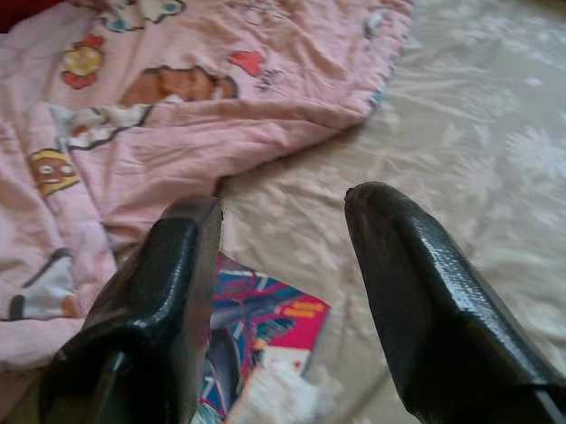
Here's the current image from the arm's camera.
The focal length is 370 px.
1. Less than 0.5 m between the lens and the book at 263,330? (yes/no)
Yes
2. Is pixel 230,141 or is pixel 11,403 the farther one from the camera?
pixel 230,141
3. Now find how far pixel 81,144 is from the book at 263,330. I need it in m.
0.330
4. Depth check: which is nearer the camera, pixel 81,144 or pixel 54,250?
pixel 54,250
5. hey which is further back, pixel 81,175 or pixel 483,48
pixel 483,48
